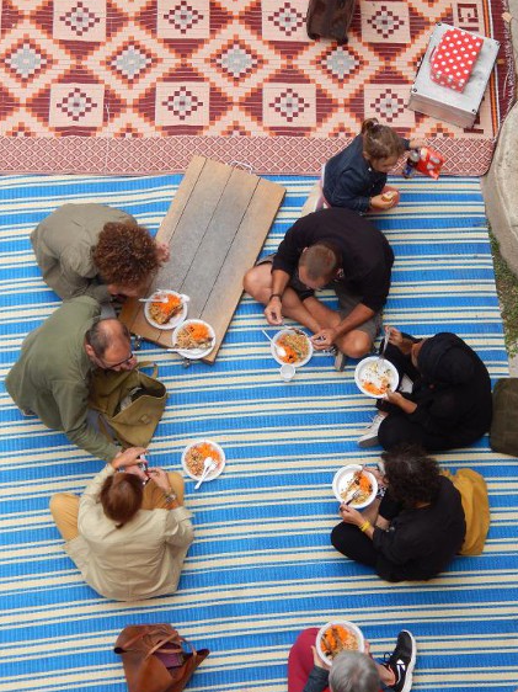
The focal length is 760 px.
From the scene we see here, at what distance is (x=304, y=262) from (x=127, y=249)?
108cm

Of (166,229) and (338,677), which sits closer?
(338,677)

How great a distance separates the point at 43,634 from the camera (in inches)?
187

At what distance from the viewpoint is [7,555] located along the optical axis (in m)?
4.86

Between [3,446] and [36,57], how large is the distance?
10.1 ft

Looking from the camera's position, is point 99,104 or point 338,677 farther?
point 99,104

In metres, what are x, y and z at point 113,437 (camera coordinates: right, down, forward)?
(-0.97, 0.61, 5.06)

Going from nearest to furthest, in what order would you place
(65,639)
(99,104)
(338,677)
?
1. (338,677)
2. (65,639)
3. (99,104)

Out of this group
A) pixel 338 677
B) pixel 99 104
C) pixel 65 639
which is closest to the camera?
pixel 338 677

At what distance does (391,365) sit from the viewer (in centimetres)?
519

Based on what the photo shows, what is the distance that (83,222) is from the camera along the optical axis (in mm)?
4870

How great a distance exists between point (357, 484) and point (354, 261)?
4.80 ft

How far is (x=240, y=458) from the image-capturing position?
201 inches

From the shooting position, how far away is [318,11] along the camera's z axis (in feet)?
19.4

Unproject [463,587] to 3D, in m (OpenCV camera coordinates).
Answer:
(1.34, 1.58, 4.93)

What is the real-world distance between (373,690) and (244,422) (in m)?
1.92

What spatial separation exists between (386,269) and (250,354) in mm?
1131

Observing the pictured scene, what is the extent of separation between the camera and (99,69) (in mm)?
5987

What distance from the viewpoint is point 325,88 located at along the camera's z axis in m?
6.07

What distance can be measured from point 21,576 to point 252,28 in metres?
4.51

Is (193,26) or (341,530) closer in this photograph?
(341,530)

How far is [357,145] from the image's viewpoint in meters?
5.05

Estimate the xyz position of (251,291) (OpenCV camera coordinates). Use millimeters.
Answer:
(-51, -383, 5284)
